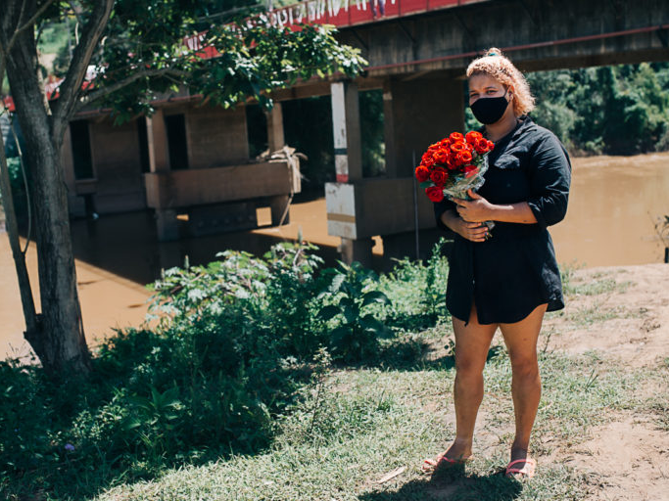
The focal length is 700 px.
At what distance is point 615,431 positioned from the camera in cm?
366

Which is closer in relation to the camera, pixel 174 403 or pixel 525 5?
pixel 174 403

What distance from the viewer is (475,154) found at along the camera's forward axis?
301 centimetres

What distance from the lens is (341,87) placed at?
47.1 ft

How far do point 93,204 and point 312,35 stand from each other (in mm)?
23377

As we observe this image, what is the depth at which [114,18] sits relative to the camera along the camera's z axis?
7.52 meters

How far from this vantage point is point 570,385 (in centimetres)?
435

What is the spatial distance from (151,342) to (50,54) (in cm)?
5917

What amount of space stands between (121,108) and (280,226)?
1578cm

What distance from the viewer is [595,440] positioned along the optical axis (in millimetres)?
3585

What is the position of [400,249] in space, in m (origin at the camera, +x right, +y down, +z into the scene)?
(1.40, -0.03, 14.93)

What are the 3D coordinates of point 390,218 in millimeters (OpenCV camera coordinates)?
(1147, -654, 14366)

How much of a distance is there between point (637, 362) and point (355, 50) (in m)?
4.45

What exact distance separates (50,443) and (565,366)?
3427mm

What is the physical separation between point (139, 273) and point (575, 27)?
1141 centimetres

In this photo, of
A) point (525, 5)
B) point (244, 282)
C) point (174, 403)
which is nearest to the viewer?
point (174, 403)

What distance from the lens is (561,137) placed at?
40.8 metres

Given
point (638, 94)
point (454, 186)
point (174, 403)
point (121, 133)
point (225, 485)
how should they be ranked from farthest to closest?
point (638, 94)
point (121, 133)
point (174, 403)
point (225, 485)
point (454, 186)

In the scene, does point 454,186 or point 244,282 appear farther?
point 244,282

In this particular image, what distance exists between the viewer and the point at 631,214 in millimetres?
20087

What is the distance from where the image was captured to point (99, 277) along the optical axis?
16684 mm

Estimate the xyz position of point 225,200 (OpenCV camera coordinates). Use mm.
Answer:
(-3436, -1594, 22023)

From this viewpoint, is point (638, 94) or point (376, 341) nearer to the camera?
point (376, 341)
